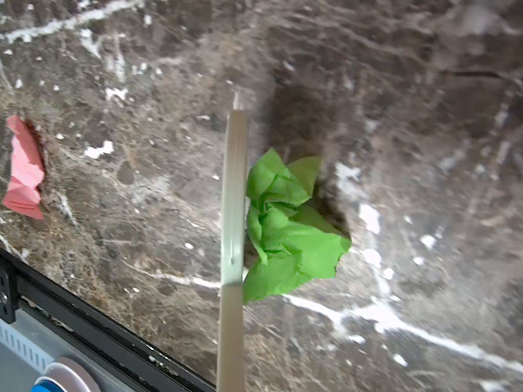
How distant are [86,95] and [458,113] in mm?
230

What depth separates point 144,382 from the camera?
0.310 metres

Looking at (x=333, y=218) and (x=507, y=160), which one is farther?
(x=333, y=218)

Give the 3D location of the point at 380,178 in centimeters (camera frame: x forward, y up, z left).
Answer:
(18.8, 0.7, -5.7)

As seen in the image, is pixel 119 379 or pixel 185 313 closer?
pixel 185 313

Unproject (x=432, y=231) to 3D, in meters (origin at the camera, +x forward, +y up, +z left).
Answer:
(0.183, -0.017, -0.081)

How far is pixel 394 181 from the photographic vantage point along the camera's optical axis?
186 millimetres

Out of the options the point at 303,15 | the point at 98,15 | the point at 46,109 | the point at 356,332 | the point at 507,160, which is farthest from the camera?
the point at 46,109

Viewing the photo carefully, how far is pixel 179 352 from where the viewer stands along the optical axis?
277 millimetres

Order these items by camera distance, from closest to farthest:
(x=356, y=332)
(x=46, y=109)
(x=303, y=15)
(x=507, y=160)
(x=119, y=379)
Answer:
(x=507, y=160), (x=303, y=15), (x=356, y=332), (x=46, y=109), (x=119, y=379)

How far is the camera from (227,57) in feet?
0.682

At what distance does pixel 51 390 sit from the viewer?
31.0 cm

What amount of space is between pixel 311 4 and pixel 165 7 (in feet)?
0.286

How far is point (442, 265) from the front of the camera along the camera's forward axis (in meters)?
0.184

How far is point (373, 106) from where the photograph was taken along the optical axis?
18.2cm

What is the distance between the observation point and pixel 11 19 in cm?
27.3

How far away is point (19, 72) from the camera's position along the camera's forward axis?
28.3cm

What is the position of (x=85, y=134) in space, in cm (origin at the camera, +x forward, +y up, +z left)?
(26.7, 4.2, 13.2)

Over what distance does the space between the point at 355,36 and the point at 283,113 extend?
0.047 metres

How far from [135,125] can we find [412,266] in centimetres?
18.7

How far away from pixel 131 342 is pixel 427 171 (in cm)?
26.0

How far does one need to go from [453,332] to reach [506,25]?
129 mm
